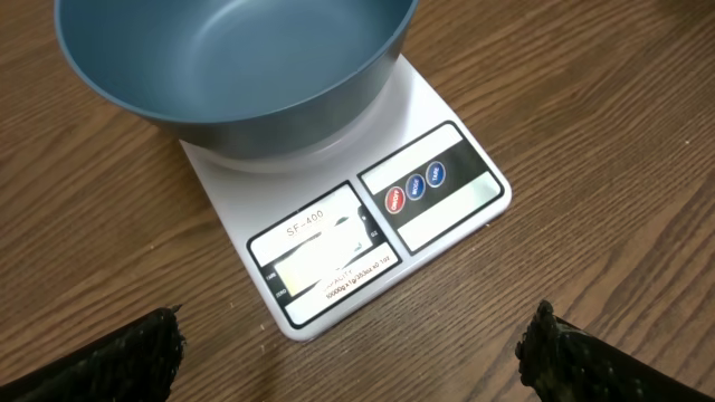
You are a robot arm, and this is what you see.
Query: How far do I need to slide sideways to line up with the button at (396, 194) in centimeters? Digits only. Use signs: + is right.
Result: +2.2
Query: From the tips of the fingers, how far is it to the scale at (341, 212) in centimeters? Digits only.
Result: 11.3
